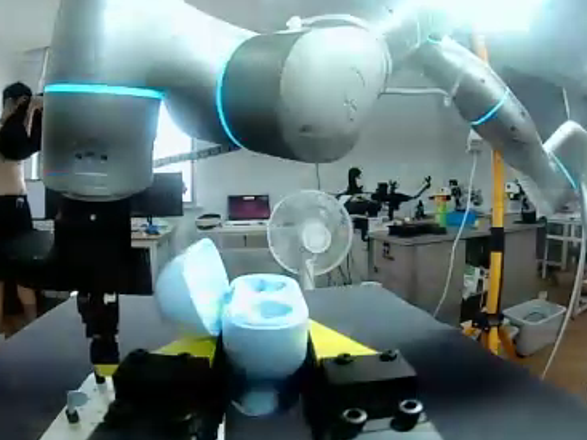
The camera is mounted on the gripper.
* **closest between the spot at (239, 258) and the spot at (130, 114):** The spot at (130, 114)
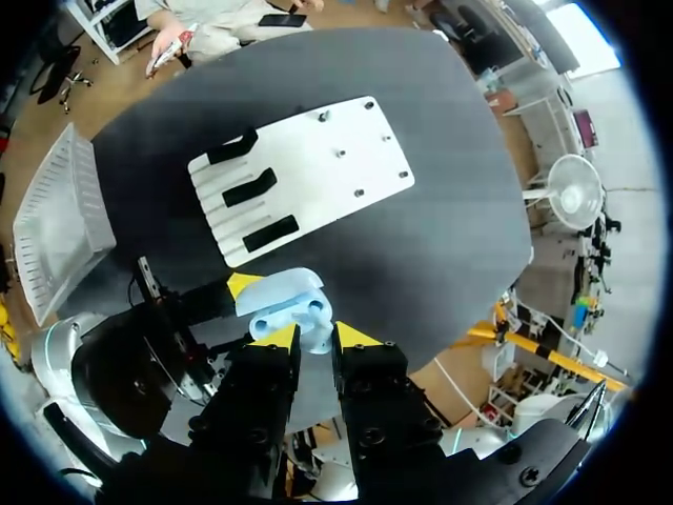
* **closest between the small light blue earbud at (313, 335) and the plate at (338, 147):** The small light blue earbud
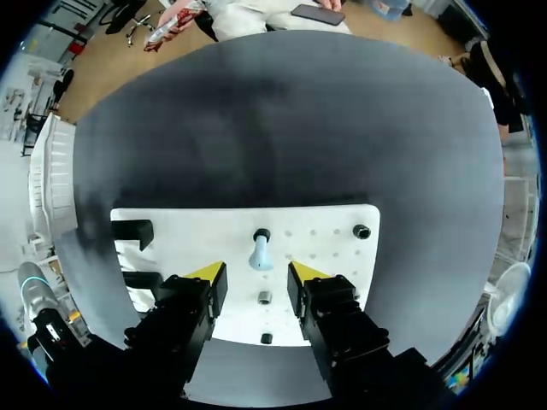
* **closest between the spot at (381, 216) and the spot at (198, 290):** The spot at (198, 290)
